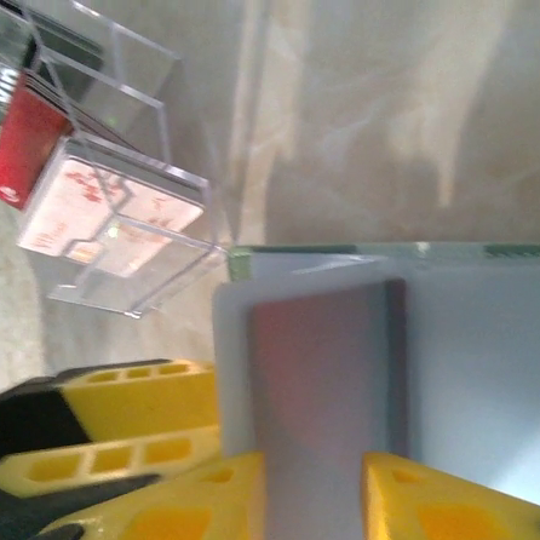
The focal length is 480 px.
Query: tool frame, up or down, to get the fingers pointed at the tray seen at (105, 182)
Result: up
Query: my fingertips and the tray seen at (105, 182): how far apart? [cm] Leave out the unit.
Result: 14.1
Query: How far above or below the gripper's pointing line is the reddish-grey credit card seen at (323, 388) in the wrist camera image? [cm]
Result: up 0.6
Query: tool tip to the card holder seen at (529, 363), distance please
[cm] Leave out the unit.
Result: 6.1
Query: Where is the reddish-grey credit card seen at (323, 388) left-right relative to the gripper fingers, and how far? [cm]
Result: right 0.2
